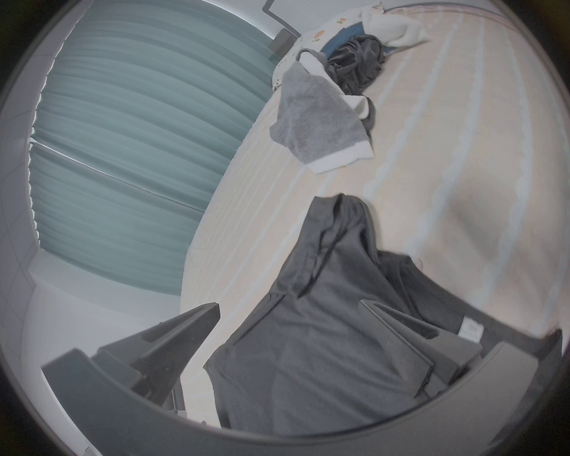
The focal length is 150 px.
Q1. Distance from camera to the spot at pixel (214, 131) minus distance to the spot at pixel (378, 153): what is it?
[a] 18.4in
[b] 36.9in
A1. [b]

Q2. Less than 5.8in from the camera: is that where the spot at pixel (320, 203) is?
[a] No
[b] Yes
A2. [a]

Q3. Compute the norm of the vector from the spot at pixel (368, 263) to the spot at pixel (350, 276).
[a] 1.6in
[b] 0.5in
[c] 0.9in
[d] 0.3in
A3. [c]

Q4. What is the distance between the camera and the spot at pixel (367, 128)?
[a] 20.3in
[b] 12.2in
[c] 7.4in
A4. [c]

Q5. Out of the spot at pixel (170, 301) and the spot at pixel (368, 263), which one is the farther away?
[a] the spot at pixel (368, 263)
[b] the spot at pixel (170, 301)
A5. [b]

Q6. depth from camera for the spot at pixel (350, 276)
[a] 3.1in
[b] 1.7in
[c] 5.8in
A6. [c]

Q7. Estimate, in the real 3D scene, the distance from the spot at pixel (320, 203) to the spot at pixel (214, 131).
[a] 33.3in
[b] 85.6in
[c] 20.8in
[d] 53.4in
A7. [d]

